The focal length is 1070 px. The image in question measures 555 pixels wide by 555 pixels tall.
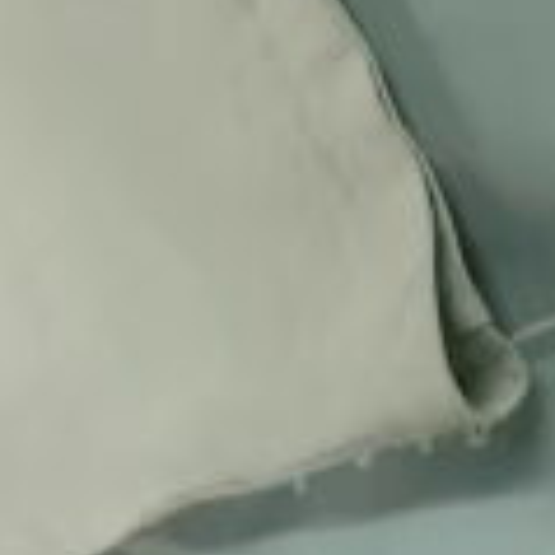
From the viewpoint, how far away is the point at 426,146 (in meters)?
0.197

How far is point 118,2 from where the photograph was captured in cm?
23.0

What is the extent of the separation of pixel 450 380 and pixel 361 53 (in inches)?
2.44

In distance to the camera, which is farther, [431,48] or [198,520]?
[198,520]

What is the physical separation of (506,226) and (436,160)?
1.7cm

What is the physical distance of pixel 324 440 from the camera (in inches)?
9.06

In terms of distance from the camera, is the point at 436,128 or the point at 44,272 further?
the point at 44,272

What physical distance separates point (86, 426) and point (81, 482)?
0.78 inches

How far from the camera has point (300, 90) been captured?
0.686 ft

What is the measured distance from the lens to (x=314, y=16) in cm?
20.3

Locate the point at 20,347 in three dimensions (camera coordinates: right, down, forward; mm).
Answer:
(-69, 19, 289)

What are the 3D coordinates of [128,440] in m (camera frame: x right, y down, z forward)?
(-0.039, 0.042, 0.274)

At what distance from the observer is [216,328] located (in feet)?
0.794

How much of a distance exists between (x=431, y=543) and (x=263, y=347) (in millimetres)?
56

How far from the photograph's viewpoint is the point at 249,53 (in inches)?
8.42

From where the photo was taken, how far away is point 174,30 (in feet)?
0.734

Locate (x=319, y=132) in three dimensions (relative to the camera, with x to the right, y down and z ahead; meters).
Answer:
(0.008, -0.027, 0.209)

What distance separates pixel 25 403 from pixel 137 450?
0.138 feet

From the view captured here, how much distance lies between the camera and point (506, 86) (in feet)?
0.604

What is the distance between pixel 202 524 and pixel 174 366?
4.4 cm
